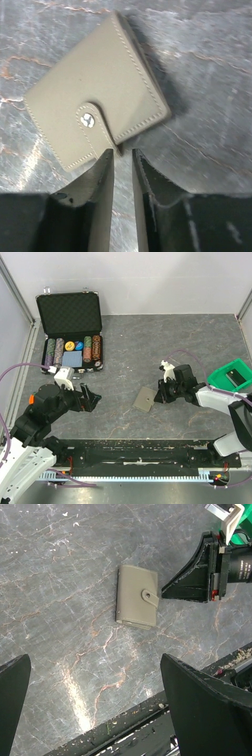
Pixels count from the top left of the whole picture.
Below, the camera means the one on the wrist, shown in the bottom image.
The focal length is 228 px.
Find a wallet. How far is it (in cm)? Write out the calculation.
Position in the image: (137, 597)
Endpoints: (135, 626), (139, 567)
Apparent span = √((139 - 135)² + (626 - 567)²) = 59 px
Actual span ≈ 11.2 cm
Distance from the camera = focal length · actual span / apparent span = 228 · 11.2 / 59 = 43.3 cm
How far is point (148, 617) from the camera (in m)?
0.407
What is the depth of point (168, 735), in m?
0.389
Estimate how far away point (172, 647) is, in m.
0.433
